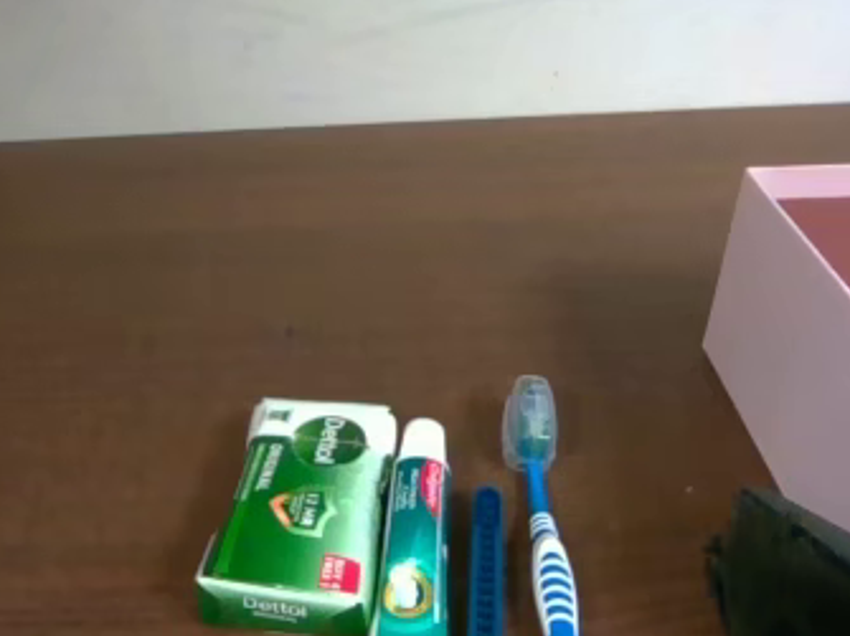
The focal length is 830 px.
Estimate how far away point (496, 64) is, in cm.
60.7
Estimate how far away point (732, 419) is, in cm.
34.7
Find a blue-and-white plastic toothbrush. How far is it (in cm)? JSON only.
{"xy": [531, 409], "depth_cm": 32.5}
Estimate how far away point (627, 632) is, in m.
0.268
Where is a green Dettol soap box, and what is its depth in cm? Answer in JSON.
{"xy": [293, 551], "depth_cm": 26.7}
